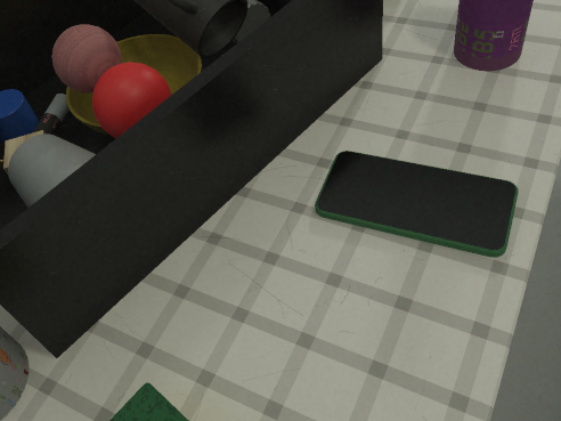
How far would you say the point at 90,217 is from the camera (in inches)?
14.95

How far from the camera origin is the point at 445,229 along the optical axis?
438 millimetres

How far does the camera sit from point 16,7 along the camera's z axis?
56.1 centimetres

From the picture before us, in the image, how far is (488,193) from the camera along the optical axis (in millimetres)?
452

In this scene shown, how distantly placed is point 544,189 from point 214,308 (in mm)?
266

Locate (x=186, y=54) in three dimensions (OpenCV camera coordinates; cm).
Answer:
(-9.3, -15.4, 56.6)

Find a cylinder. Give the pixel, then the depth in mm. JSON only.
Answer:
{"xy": [9, 114], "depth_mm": 543}

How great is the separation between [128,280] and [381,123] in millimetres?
257

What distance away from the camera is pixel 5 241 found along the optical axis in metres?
0.340

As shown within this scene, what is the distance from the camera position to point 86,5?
61.9cm

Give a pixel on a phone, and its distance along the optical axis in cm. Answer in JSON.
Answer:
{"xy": [420, 202], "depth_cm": 45.6}

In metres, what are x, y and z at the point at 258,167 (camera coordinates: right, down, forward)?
(-0.020, -0.037, 0.502)

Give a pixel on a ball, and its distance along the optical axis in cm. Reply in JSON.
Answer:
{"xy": [84, 56], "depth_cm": 45.3}

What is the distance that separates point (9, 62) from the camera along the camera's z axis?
0.583 m

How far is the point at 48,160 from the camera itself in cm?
43.9

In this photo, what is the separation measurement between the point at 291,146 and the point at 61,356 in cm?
25.7
